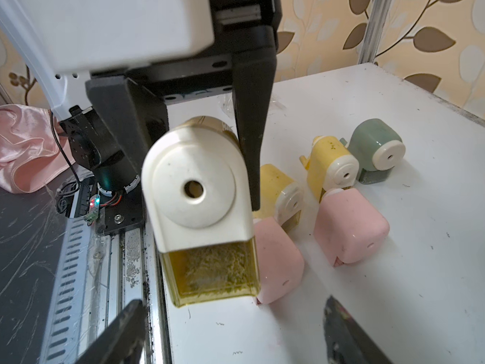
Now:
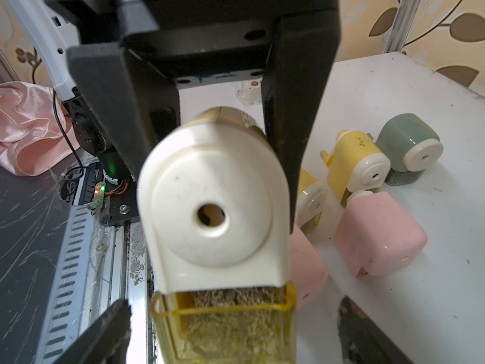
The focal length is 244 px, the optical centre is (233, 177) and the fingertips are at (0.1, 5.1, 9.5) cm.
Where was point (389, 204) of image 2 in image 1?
[356, 199]
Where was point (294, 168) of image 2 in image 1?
[254, 156]
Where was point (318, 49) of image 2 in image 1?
[261, 73]
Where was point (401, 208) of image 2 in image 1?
[367, 201]
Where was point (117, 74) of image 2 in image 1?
[123, 97]
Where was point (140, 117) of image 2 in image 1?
[140, 127]
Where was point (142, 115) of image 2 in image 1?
[141, 125]
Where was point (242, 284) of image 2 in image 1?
[220, 241]
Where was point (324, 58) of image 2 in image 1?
[266, 79]
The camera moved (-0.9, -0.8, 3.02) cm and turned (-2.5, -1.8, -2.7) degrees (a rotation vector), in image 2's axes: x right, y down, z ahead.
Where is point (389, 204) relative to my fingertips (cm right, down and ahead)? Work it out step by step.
In image 1: (356, 199)
Lens distortion: small
With the camera's turn undone = (356, 199) rotated by (2.5, 1.8, 2.7) degrees = (364, 195)
Disparity in x = 364 - 389 = -25 px
Pixels from centre = 364 - 233 = 131 px
Depth = (focal length * move right - pixels from centre * move ahead) / disparity = (244 * (-0.9) - 131 * 3.02) / (-25) = (-219.6 - 395.62) / (-25) = -615.22 / (-25) = 24.6 cm
Right of the camera ~ 15.6 cm
Down from the camera ~ 2.6 cm
From the fingertips = (right, down, depth) - fingertips = (15.6, 2.6, 24.6) - (0.1, 5.1, 9.5) = (15.5, -2.5, 15.1) cm
Between the fingers? no
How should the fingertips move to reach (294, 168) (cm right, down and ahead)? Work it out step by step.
In image 1: (254, 156)
Lens distortion: small
With the camera's turn undone = (254, 156) rotated by (2.5, 1.8, 2.7) degrees = (263, 146)
Disparity in x = 263 - 294 = -31 px
Pixels from centre = 263 - 233 = 30 px
Depth = (focal length * move right - pixels from centre * move ahead) / disparity = (244 * (-0.9) - 30 * 3.02) / (-31) = (-219.6 - 90.6) / (-31) = -310.2 / (-31) = 10.0 cm
Right of the camera = (x - centre x) * depth / focal length = (294 - 233) * 10.0 / 244 = 2.5 cm
Down from the camera = (y - centre y) * depth / focal length = (168 - 177) * 10.0 / 244 = -0.4 cm
From the fingertips = (right, down, depth) - fingertips = (2.5, -0.4, 10.0) - (0.1, 5.1, 9.5) = (2.4, -5.5, 0.5) cm
Between the fingers? no
